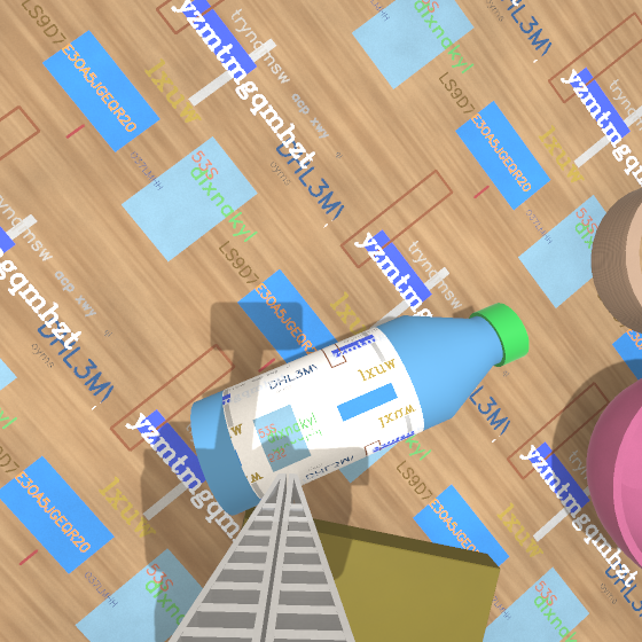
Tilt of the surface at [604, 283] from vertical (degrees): 0
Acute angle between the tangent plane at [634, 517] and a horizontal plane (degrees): 37
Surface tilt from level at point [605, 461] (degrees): 86
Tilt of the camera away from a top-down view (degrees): 6
